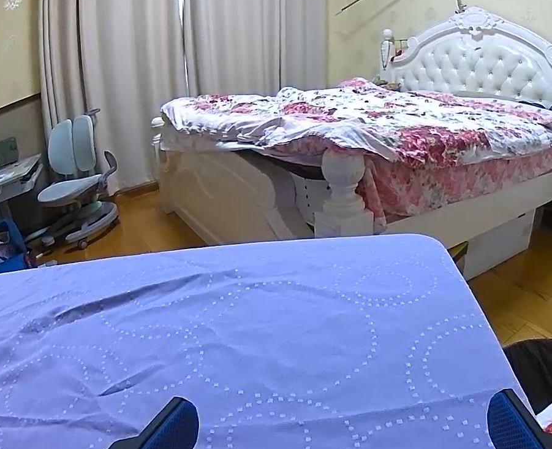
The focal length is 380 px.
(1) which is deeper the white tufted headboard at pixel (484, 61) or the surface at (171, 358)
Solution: Farther: the white tufted headboard at pixel (484, 61)
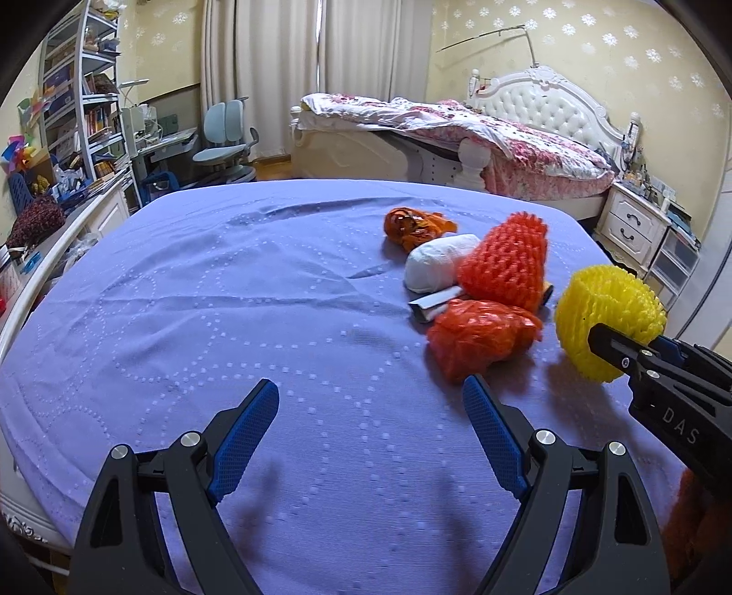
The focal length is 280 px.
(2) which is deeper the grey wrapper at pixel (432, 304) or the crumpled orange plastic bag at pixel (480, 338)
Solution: Farther: the grey wrapper
